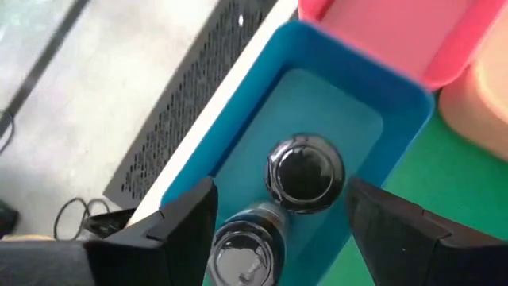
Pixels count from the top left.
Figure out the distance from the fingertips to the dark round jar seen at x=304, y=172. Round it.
4 cm
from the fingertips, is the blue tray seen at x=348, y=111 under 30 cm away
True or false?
true
